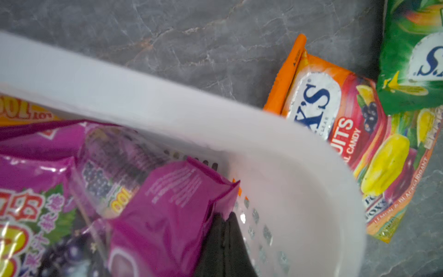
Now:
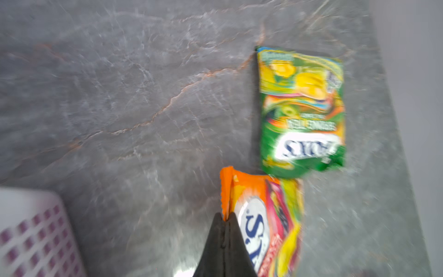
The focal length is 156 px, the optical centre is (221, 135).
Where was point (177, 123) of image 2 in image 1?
[258, 22]
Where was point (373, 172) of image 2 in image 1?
out of view
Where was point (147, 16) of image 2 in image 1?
out of view
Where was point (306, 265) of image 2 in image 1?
[404, 223]
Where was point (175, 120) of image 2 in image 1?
[256, 17]
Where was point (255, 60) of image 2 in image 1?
out of view
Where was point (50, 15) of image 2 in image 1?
out of view
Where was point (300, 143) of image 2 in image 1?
out of view
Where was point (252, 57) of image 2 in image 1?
out of view
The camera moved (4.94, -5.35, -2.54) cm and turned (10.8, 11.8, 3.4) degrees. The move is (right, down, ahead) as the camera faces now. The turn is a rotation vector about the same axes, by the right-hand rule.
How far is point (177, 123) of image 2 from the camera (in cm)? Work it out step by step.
In image 1: (258, 22)
Lens distortion: small, but non-square pixels can throw off triangulation
Estimated depth ≈ 18.1 cm
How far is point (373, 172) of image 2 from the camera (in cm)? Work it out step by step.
In image 1: out of view, so can't triangulate
Estimated depth ≈ 24.3 cm
